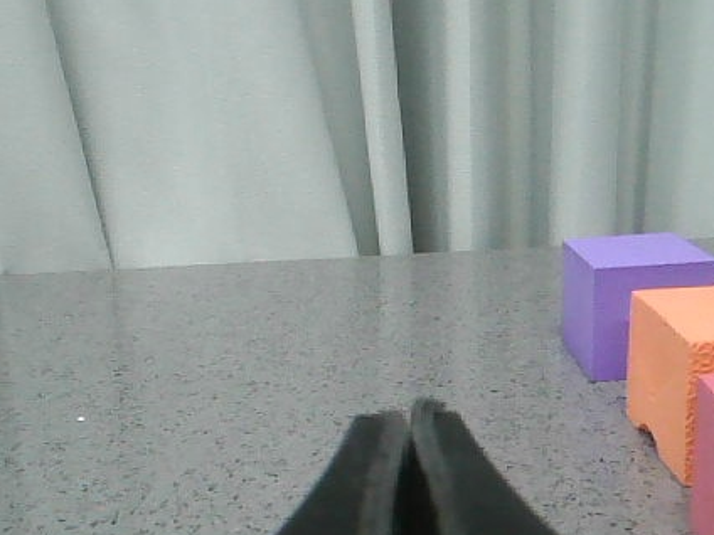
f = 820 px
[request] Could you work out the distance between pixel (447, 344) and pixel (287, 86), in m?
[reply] 0.266 m
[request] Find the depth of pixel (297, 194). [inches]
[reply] 26.0 in
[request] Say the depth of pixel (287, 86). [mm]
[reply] 635 mm
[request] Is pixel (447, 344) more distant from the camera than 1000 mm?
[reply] no
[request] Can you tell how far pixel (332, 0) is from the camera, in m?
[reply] 0.631 m
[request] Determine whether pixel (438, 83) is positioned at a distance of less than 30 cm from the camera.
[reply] no
